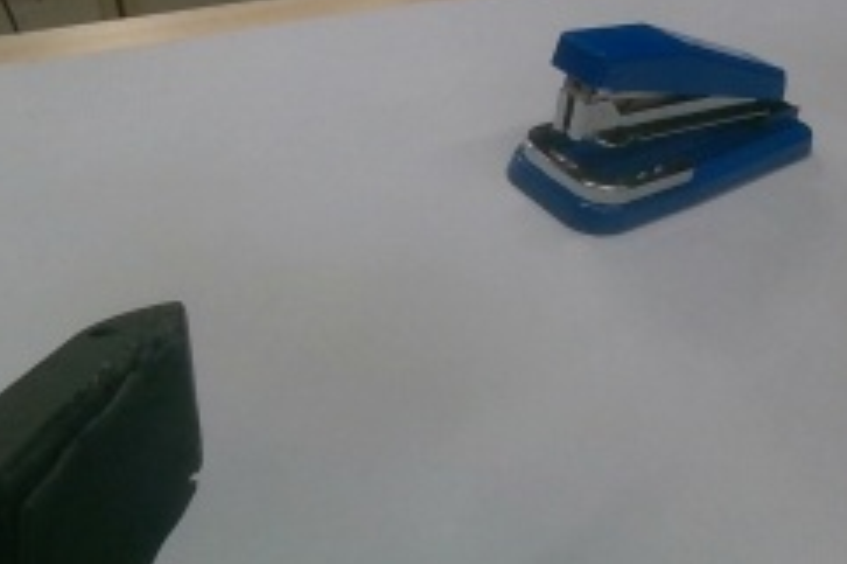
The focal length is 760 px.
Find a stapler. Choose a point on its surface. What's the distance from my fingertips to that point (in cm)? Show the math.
Where the fingertips would meet: at (516, 338), depth ≈ 11.4 cm
Stapler: at (677, 120), depth ≈ 28.7 cm
Forward = object depth - fingertip depth = 28.7 - 11.4 = 17.3 cm
Right of the fingertips ≈ 7.5 cm
Down from the fingertips ≈ -7.1 cm
Total distance = √(forward² + right² + down²) = √(17.3² + 7.5² + (-7.1)²) = 20.1 cm
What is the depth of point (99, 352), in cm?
7.7
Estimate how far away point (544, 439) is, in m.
0.195
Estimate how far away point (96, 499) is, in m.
0.069
